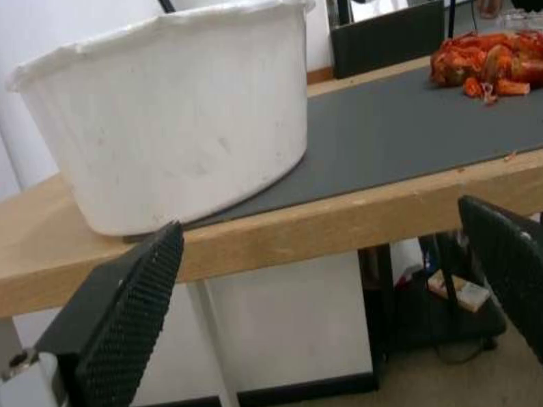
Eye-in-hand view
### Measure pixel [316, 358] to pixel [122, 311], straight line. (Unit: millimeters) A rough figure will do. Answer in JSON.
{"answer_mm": 1068}

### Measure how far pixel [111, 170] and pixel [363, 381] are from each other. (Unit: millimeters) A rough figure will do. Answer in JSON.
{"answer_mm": 1055}

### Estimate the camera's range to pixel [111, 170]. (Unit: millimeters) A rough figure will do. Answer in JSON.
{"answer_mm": 192}

